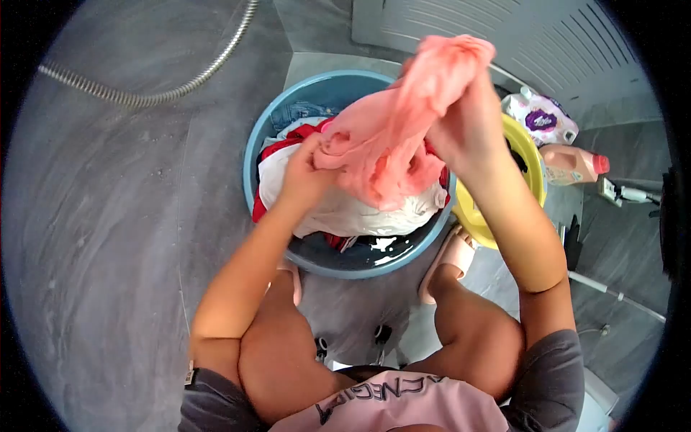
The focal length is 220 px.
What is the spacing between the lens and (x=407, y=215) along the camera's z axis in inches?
16.87

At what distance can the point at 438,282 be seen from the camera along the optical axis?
0.567 metres

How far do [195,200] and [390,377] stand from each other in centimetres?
38.9

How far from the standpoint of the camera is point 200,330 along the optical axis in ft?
0.774

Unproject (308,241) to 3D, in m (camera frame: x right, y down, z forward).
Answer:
(-0.069, 0.036, 0.474)

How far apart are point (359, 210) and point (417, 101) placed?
31.4 cm

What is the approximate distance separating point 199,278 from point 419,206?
44.2 cm

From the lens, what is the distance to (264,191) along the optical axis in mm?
426

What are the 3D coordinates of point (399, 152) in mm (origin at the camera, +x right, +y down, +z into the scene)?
(62, -75, 216)

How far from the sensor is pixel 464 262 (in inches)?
22.34

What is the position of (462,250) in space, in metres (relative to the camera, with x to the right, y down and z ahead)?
(0.354, 0.072, 0.570)

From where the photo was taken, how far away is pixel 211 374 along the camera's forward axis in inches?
7.05

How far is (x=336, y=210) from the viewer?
0.435 meters

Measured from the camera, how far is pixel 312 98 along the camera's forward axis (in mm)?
423

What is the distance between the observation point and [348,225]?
45.0cm
